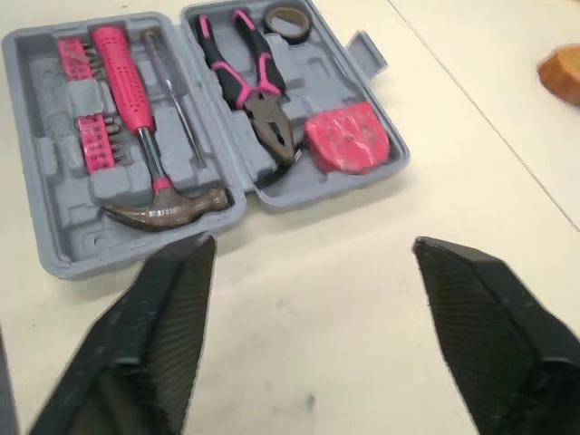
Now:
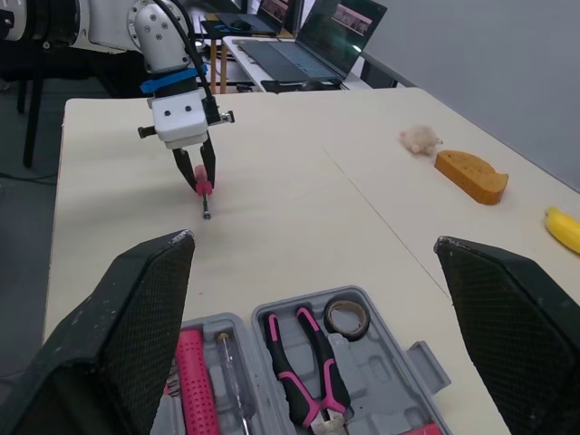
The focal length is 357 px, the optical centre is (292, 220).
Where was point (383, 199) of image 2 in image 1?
out of view
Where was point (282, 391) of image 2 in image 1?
[214, 77]
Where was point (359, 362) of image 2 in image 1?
[298, 62]
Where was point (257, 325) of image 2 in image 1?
[187, 24]
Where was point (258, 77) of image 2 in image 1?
out of view
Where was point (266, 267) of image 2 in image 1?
out of view
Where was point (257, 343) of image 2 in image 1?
[188, 39]
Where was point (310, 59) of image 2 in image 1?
out of view
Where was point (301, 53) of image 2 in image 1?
out of view
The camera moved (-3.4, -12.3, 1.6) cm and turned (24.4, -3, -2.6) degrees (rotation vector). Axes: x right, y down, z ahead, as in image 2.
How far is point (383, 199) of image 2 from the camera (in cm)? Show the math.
Same point in image 1: out of view, so can't triangulate
Depth by eye ≈ 52.1 cm
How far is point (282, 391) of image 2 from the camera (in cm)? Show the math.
Same point in image 1: (214, 77)
Lens distortion: small
Without the rotation = (214, 77) rotated by (-24.4, 3, 2.6) degrees = (241, 234)
Disparity in y = 234 - 391 = -157 px
Pixels from centre = 234 - 220 = 14 px
Depth = (focal length × move down - pixels from centre × move ahead) / disparity = (357 × (-12.3) - 14 × 1.6) / (-157) = (-4391.1 - 22.4) / (-157) = -4413.5 / (-157) = 28.1 cm
